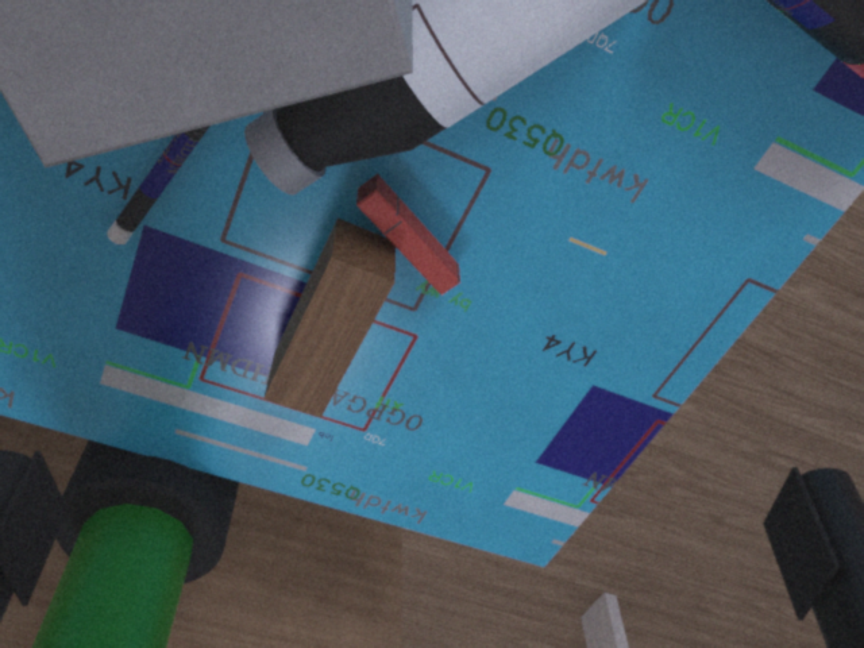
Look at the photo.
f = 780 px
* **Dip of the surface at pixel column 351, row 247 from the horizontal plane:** 90 deg
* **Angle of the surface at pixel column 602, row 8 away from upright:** 56 deg
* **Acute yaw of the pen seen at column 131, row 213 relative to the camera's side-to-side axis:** 49 deg
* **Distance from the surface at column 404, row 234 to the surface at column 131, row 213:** 11 centimetres
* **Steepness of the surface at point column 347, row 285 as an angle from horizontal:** 0 deg
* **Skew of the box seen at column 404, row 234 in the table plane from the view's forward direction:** 36 deg
